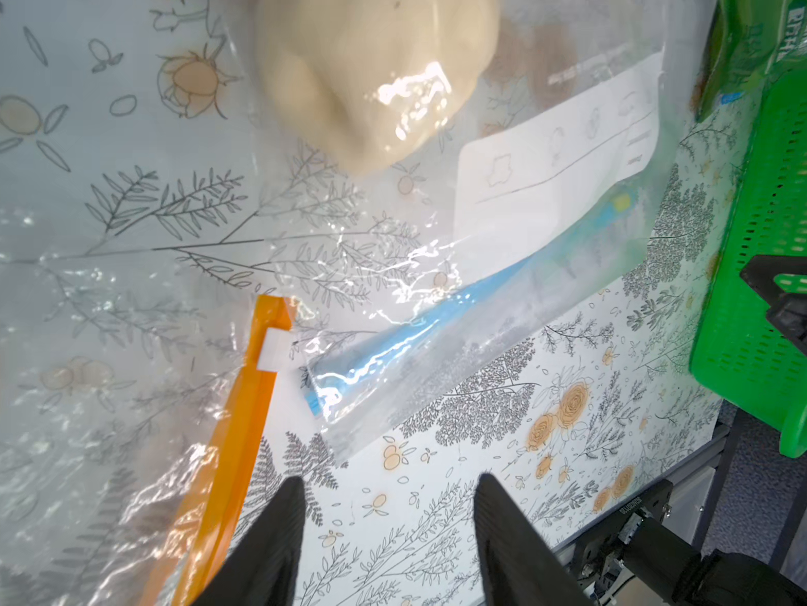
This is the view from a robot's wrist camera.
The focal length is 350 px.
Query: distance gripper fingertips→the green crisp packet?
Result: Around 0.348 m.
